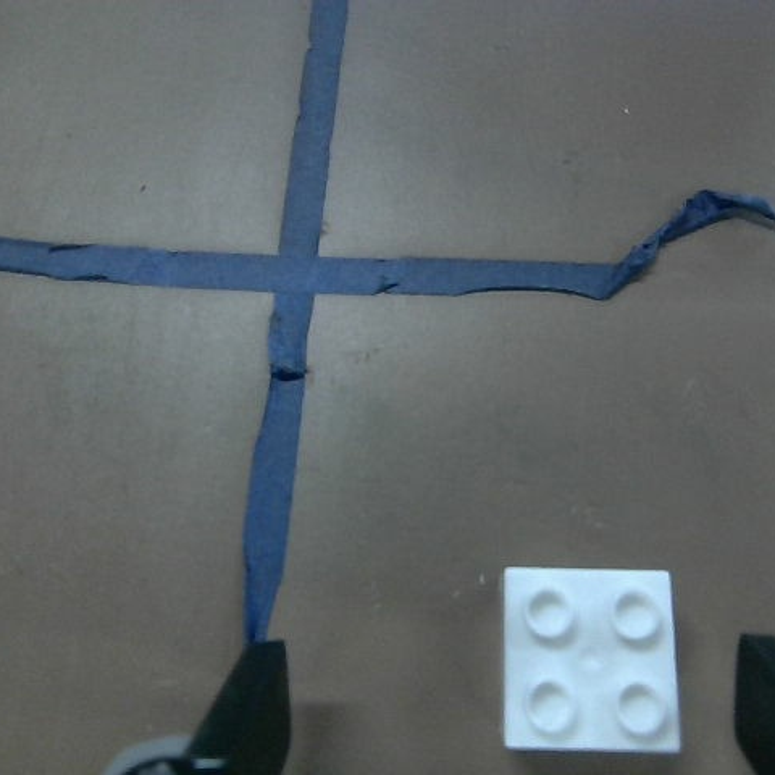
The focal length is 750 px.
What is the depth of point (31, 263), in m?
0.190
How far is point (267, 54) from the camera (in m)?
0.209
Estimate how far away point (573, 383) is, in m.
0.178
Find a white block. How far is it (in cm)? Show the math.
Location: (590, 682)
Edge pixels: (506, 660), (674, 660)
Apparent span = 674 - 506 = 168 px
Real span ≈ 3.1 cm
Distance from the camera = focal length * real span / apparent span = 750 * 3.1 / 168 = 13.8 cm
